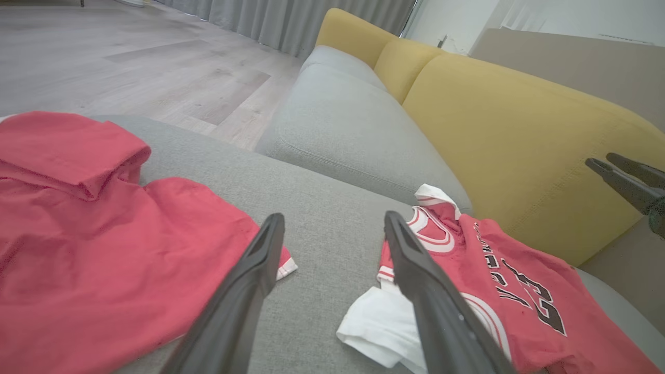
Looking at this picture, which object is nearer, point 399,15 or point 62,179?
point 62,179

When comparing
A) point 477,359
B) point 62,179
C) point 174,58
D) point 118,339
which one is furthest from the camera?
point 174,58

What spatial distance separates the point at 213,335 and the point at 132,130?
0.380 m

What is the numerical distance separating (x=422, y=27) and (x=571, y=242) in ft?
8.928

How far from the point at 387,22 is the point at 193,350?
12.684 ft

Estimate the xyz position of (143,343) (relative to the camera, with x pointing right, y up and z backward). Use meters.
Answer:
(-0.107, -0.083, -0.139)

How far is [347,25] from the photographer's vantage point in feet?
7.778

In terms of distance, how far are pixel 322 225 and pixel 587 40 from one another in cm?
125.7

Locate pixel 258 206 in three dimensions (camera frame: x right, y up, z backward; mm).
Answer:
(-81, -9, -278)

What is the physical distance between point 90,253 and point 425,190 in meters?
0.425

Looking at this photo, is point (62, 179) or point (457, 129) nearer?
point (62, 179)

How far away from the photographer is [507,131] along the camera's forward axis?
694mm

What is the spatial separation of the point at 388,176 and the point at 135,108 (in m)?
1.079

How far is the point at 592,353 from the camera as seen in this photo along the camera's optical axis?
0.856ft

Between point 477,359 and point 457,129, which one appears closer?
point 477,359

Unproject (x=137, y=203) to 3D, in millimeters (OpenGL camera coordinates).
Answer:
(-163, -4, -208)

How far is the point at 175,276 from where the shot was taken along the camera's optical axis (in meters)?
0.176

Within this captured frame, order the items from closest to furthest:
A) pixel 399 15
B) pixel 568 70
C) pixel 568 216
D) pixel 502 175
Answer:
pixel 568 216 → pixel 502 175 → pixel 568 70 → pixel 399 15

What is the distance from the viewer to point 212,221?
218mm

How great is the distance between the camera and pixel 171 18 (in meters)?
2.473

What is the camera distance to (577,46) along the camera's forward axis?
0.896 m

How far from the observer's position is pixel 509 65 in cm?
122.1

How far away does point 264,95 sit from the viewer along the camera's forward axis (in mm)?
1699
